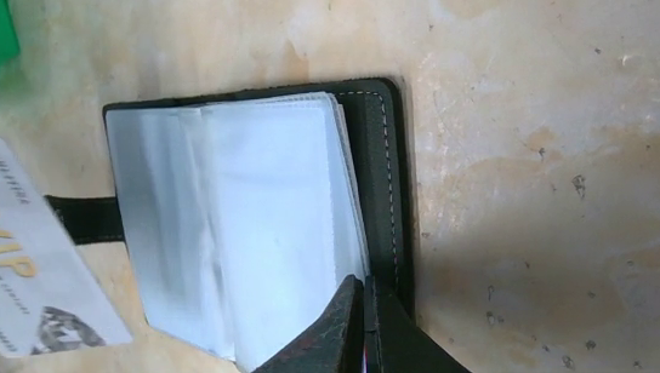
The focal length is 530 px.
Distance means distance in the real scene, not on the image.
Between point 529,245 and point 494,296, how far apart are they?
1.7 centimetres

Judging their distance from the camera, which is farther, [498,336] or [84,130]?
[84,130]

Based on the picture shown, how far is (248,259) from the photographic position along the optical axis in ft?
0.586

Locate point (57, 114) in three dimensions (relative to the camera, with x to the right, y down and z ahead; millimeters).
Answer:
(-138, -36, 283)

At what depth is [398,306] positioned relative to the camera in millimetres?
114

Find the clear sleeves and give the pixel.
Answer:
(232, 211)

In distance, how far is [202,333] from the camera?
0.698 ft

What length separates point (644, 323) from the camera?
0.335 feet

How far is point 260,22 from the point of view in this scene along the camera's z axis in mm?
166

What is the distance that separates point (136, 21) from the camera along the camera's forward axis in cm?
21.4

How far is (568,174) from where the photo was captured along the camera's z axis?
0.354 feet

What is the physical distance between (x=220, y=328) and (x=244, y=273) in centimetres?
3.4

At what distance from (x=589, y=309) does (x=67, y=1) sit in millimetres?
248

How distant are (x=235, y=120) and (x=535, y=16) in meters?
0.093

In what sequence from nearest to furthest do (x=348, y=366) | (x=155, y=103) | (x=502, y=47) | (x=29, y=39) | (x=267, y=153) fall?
(x=348, y=366), (x=502, y=47), (x=267, y=153), (x=155, y=103), (x=29, y=39)

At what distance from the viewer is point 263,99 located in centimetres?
15.7

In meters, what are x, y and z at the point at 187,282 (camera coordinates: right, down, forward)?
(-0.056, 0.038, 0.211)

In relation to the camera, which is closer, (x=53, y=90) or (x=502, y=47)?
(x=502, y=47)
